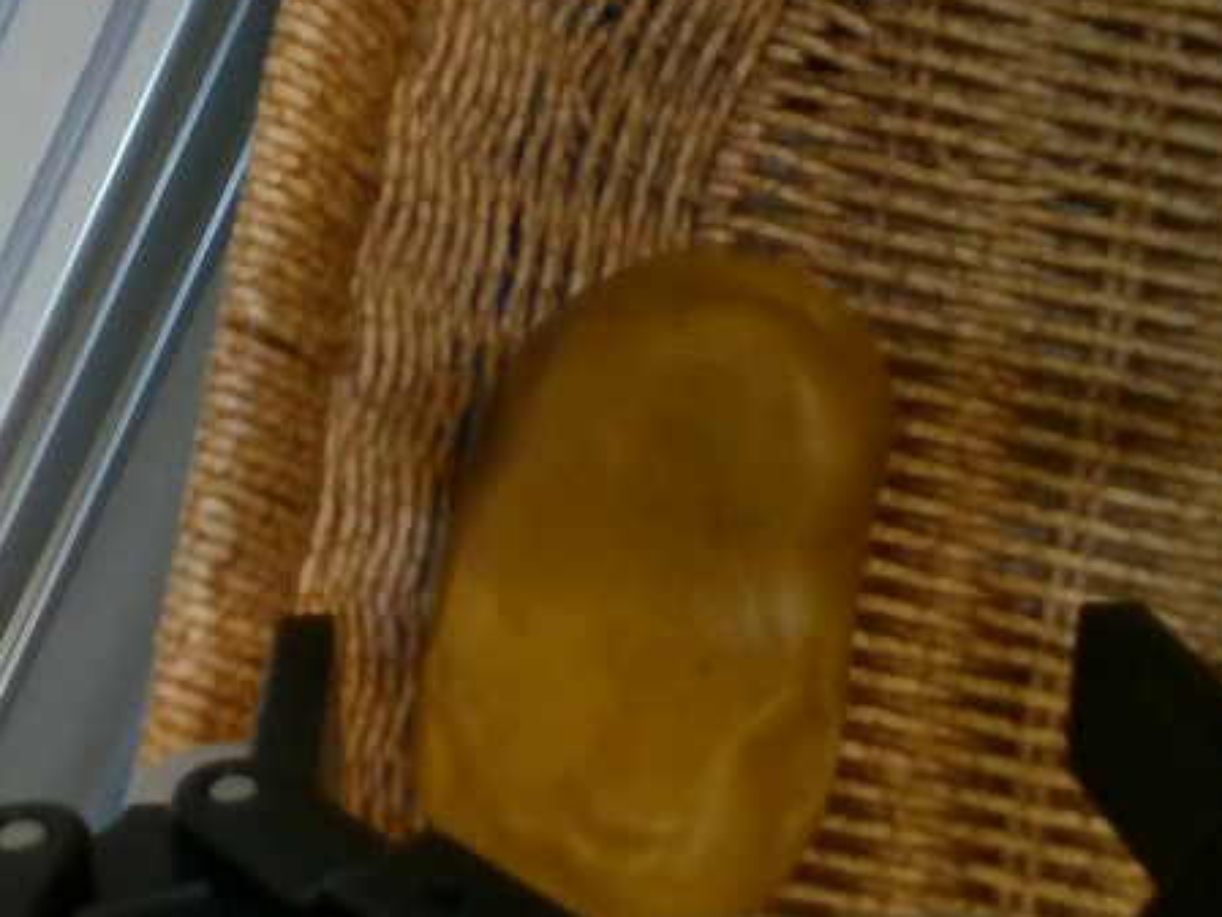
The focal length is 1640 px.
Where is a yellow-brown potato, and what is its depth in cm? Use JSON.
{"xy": [662, 594], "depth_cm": 21.1}
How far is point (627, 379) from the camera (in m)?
0.217
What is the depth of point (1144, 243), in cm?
24.1
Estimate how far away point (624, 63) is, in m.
0.257
